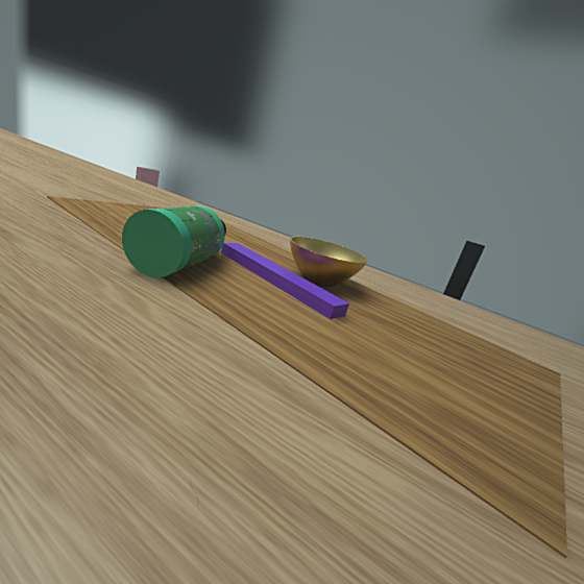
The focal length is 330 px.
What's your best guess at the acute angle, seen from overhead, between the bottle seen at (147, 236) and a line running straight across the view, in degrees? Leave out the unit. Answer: 78
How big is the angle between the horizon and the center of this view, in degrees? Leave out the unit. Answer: 19
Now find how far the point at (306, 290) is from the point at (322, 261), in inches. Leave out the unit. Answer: 2.1
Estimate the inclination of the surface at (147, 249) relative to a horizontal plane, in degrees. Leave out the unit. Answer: 90
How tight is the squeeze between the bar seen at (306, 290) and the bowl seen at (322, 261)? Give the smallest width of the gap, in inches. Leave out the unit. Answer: 0.8
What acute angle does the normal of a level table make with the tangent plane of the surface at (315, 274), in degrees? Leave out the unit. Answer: 41
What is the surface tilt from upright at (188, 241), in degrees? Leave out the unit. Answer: 19
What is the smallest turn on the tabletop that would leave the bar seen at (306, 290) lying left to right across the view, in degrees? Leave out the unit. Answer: 45
